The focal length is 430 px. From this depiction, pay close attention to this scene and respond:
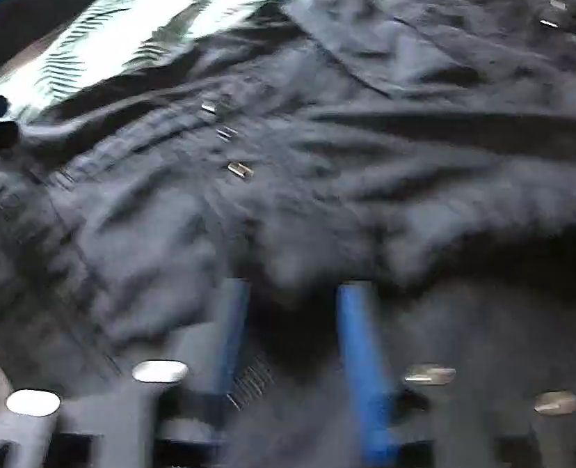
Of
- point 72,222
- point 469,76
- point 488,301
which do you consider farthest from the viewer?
point 469,76

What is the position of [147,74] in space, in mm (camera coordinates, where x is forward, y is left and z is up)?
(313, 113, 125)

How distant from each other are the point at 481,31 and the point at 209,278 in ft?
1.108

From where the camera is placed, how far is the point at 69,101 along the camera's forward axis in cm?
27.4

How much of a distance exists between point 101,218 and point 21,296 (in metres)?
0.061

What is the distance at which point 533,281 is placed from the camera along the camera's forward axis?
184 millimetres

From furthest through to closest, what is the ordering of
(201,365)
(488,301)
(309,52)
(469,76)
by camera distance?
(309,52) → (469,76) → (488,301) → (201,365)

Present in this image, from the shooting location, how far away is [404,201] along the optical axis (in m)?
0.207

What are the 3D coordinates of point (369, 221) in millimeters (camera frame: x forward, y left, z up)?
(195, -37, 5)

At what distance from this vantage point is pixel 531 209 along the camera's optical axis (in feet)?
0.611

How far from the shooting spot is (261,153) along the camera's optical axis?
9.63 inches

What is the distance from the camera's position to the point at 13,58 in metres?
0.404

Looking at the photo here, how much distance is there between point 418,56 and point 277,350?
0.268 m

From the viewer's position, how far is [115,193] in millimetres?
223

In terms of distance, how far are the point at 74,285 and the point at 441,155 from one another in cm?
20.1

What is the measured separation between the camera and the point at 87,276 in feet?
0.625

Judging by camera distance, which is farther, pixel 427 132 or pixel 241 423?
pixel 427 132

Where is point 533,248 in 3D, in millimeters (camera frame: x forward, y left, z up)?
(185, -119, -10)

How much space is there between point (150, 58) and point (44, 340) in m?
0.276

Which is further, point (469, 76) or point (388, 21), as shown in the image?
point (388, 21)

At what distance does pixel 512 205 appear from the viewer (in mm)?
190

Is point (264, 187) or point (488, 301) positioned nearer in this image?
point (488, 301)

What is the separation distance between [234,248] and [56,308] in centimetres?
9.3
